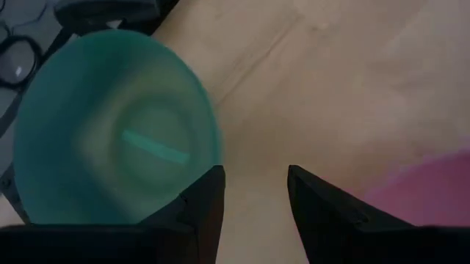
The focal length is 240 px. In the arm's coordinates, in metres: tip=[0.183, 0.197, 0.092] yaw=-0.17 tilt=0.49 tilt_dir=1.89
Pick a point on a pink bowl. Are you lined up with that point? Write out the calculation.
Pink bowl: pixel (434, 182)
Spot straight below the gripper: (276, 165)
Gap right in the picture ~ 0.114 m
Gap up in the picture ~ -0.012 m
Picture right, in the arm's axes = (cos(yaw), sin(yaw)) = (cos(-0.17), sin(-0.17)) = (0.986, -0.169)
Picture up, in the arm's axes = (-sin(yaw), cos(yaw)) = (0.169, 0.986)
Move = gap right * picture right + gap up * picture up = 0.114 * (0.986, -0.169) + (-0.012) * (0.169, 0.986) = (0.110, -0.031) m
Goal = tip + move = (0.183, 0.197) + (0.110, -0.031) = (0.293, 0.166) m
Distance to move = sqrt(0.110**2 + (-0.031)**2) = 0.114 m
Lined up (within 0.02 m)? 0.114 >= 0.02, so no
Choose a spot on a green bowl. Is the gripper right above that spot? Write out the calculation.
Green bowl: pixel (110, 124)
Spot straight below the gripper: (276, 165)
Gap right in the picture ~ -0.147 m
Gap up in the picture ~ 0.038 m
Picture right, in the arm's axes = (cos(yaw), sin(yaw)) = (cos(-0.17), sin(-0.17)) = (0.986, -0.169)
Picture up, in the arm's axes = (-sin(yaw), cos(yaw)) = (0.169, 0.986)
Move = gap right * picture right + gap up * picture up = -0.147 * (0.986, -0.169) + 0.038 * (0.169, 0.986) = (-0.139, 0.062) m
Goal = tip + move = (0.183, 0.197) + (-0.139, 0.062) = (0.044, 0.259) m
Distance to move = sqrt((-0.139)**2 + 0.062**2) = 0.152 m
Lined up (within 0.02 m)? 0.152 >= 0.02, so no
